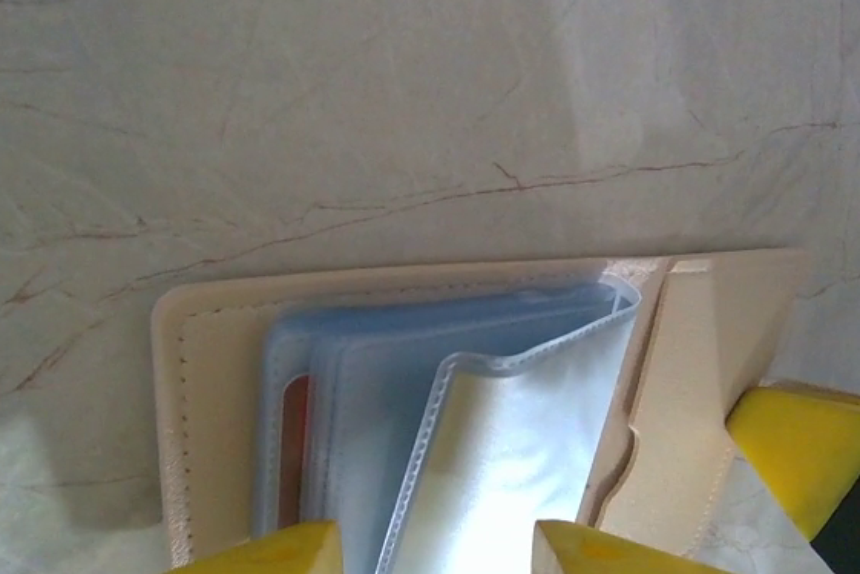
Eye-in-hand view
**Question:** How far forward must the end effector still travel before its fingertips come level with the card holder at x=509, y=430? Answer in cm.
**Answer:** approx. 2.0 centimeters

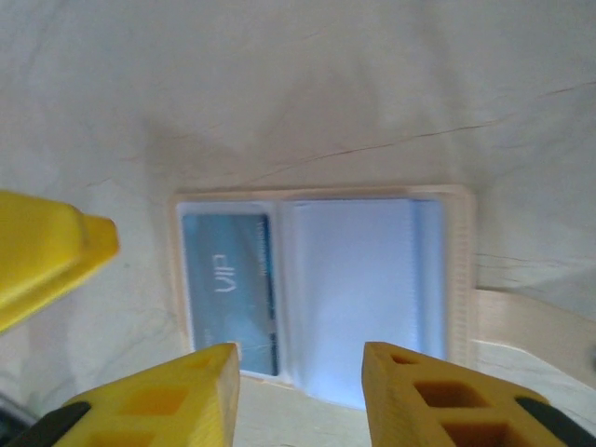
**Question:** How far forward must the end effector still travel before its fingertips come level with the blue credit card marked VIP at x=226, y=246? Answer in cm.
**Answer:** approx. 10.2 centimeters

